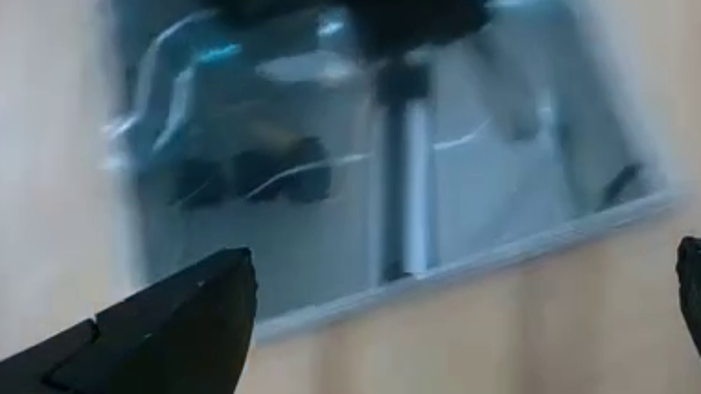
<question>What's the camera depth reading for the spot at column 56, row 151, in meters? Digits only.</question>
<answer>0.205</answer>
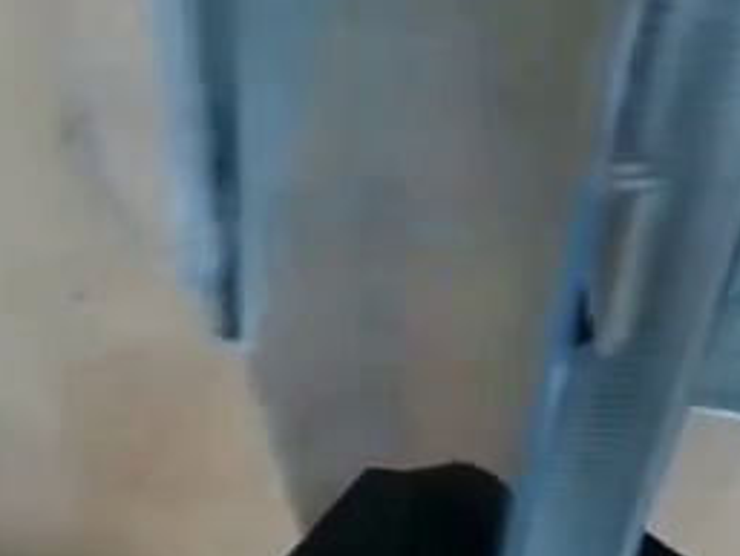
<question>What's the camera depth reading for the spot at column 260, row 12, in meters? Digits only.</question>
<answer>0.196</answer>
